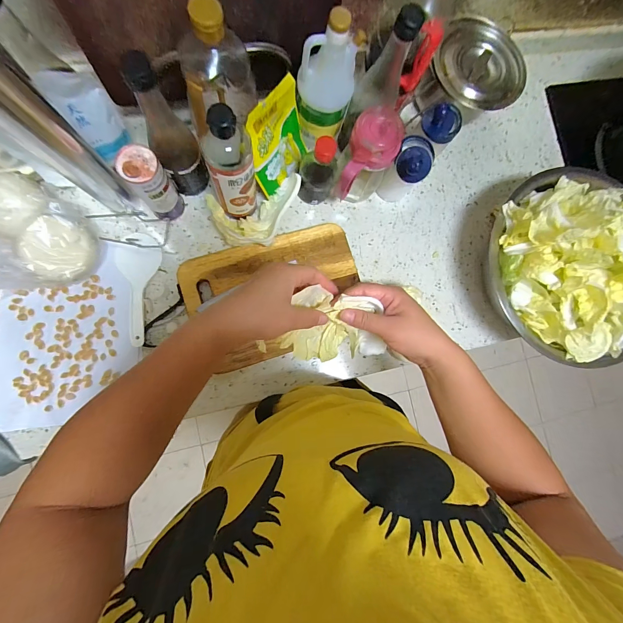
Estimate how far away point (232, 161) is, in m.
0.428
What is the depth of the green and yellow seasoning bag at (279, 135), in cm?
50.4
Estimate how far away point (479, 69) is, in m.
0.536
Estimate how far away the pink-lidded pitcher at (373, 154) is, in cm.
52.0
